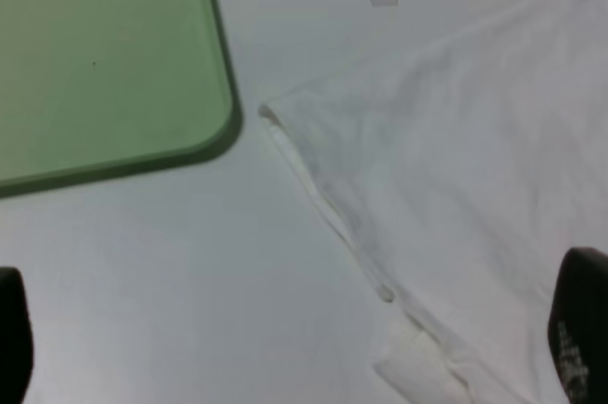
the white fabric seen at (x=453, y=155) L/R of the fingertips: right
camera-to-white fabric seen at (x=453, y=155) distance: 39 cm
